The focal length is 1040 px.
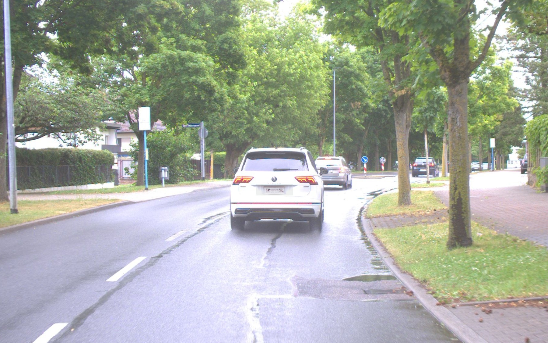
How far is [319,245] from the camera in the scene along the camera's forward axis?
18127 mm

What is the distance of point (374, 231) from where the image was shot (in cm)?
2114

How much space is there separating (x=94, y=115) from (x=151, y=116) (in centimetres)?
227

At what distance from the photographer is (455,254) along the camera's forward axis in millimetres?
14426

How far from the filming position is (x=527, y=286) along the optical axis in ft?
36.8

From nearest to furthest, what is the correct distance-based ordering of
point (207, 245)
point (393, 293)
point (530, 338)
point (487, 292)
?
point (530, 338) → point (487, 292) → point (393, 293) → point (207, 245)

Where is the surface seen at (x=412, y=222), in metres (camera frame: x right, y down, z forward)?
(2.99, 1.09, 22.52)

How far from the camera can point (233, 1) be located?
156 ft

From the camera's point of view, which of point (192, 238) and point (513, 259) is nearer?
point (513, 259)

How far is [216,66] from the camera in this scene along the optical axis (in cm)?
4506

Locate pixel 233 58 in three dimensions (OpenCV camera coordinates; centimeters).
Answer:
(-190, -522, 4859)

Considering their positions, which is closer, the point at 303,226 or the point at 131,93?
the point at 303,226

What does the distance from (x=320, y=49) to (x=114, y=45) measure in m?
47.1

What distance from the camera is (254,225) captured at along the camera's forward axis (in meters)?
20.3

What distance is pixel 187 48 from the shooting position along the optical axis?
167 feet

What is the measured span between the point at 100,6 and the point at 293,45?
48.6m

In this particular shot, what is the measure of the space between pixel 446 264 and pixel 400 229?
24.6ft

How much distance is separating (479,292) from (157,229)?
11.4 meters

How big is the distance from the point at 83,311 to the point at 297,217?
9.43 meters

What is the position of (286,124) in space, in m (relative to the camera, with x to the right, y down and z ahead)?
(0.94, -3.45, 77.78)

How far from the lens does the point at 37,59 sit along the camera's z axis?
92.9 ft

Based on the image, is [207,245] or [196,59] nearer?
[207,245]

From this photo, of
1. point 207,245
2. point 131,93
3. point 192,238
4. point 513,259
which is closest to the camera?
point 513,259
